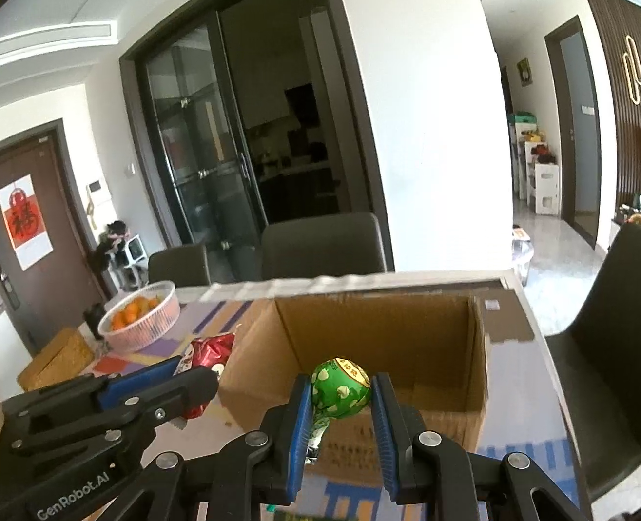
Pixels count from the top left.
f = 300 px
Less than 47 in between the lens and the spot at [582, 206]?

No

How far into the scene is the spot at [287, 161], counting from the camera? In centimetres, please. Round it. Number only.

373

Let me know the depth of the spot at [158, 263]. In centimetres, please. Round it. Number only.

103

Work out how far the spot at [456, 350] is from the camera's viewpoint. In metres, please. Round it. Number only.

0.30

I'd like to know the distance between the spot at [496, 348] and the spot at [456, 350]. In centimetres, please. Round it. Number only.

14

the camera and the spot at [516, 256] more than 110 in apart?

No

